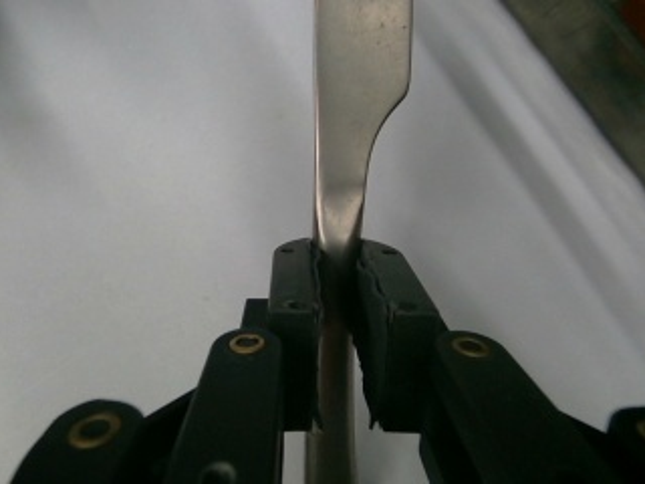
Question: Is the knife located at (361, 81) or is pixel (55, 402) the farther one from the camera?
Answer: pixel (55, 402)

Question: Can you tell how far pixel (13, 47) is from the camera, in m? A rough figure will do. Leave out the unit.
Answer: 0.16

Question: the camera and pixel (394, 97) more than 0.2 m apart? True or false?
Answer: False.

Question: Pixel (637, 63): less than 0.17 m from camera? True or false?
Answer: True.

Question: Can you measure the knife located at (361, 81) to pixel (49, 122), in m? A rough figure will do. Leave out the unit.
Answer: 0.13

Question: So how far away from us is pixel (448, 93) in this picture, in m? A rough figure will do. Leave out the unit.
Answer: 0.15

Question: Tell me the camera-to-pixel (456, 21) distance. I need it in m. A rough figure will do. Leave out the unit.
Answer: 0.16

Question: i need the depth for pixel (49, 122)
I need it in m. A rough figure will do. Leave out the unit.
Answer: 0.15

